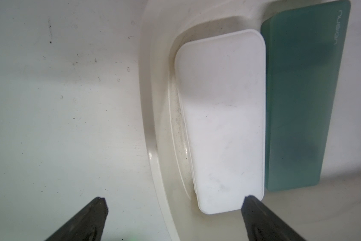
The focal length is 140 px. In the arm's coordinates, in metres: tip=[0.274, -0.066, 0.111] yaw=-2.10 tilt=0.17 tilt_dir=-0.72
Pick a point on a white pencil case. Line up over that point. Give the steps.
White pencil case: at (221, 117)
Going straight down, the gripper lands at: (173, 139)
Gap right in the image ≈ 0.052 m
Gap up in the image ≈ 0.034 m
Image right, in the arm's axes = (cos(yaw), sin(yaw)) = (cos(-2.10), sin(-2.10)) = (-0.505, -0.863)
Image up, in the arm's axes = (-sin(yaw), cos(yaw)) = (0.863, -0.505)
Move = gap right × image right + gap up × image up = 0.052 × (-0.505, -0.863) + 0.034 × (0.863, -0.505) = (0.003, -0.062) m
Target = tip + move = (0.274, -0.066) + (0.003, -0.062) = (0.277, -0.128) m
Distance to move = √(0.003² + (-0.062)²) = 0.062 m
Lined up before the move (within 0.02 m)? 0.062 ≥ 0.02, so no
